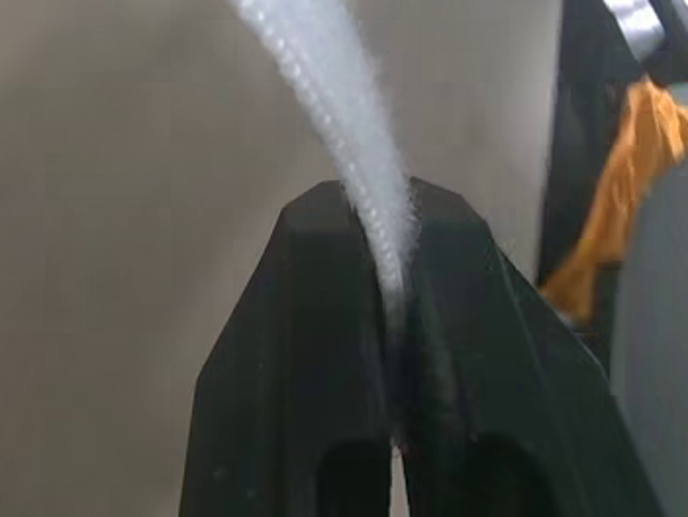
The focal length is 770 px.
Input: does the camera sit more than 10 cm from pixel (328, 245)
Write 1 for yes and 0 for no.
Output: 0
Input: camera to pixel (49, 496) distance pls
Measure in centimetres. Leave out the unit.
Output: 8.3
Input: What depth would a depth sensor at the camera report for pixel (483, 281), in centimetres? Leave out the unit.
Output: 7.1
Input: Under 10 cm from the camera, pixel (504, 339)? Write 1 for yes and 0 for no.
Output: 1
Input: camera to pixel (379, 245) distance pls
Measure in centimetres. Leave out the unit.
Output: 7.3
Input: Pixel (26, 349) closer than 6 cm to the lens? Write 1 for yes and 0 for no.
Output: 0
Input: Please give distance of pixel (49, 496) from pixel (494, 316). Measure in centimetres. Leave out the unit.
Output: 5.1
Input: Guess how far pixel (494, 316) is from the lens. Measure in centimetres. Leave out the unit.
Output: 6.8
